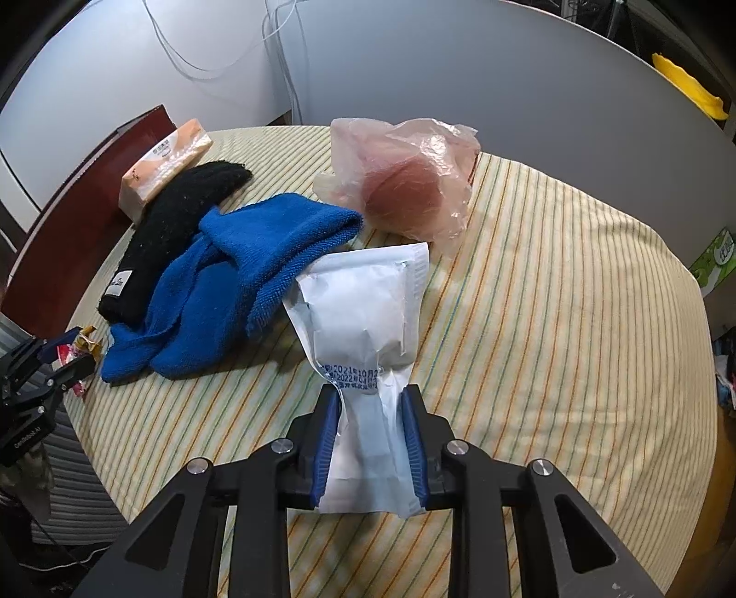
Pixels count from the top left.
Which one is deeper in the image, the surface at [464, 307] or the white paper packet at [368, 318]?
surface at [464, 307]
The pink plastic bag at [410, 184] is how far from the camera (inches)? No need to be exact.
5
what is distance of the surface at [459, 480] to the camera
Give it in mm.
66
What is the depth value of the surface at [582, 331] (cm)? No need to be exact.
14
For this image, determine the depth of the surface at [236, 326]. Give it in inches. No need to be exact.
5
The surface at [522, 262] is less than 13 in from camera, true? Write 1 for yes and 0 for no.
1
